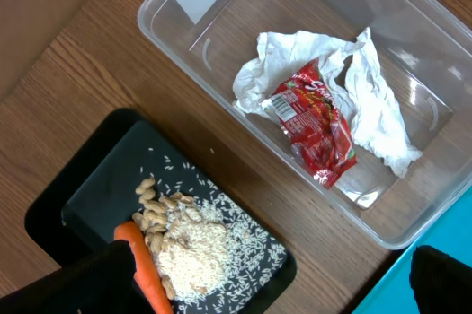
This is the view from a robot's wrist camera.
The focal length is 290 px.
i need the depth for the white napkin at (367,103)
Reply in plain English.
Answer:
The distance from the camera to the white napkin is 31.6 cm.
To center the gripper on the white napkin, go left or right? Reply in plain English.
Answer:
From the hand's current position, the white napkin is to the right.
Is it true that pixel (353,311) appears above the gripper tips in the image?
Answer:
No.
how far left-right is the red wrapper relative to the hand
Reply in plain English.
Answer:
Measured sideways from the fingers, the position of the red wrapper is 2.9 cm right.
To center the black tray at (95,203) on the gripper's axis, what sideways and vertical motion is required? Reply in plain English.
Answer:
To line the gripper up with the black tray at (95,203) in its own frame, it should move 21.9 cm left and 14.1 cm down.
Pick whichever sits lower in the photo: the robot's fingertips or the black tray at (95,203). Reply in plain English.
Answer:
The robot's fingertips are lower in the photo.
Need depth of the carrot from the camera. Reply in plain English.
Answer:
The distance from the camera to the carrot is 33.1 cm.
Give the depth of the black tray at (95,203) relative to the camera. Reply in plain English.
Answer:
The depth of the black tray is 35.7 cm.
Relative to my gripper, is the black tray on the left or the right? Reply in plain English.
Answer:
The lateral correction needed for the black tray is to the left.
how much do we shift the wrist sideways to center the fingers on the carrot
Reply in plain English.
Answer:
The side offset from the fingertips to the carrot works out to 16.7 cm left.
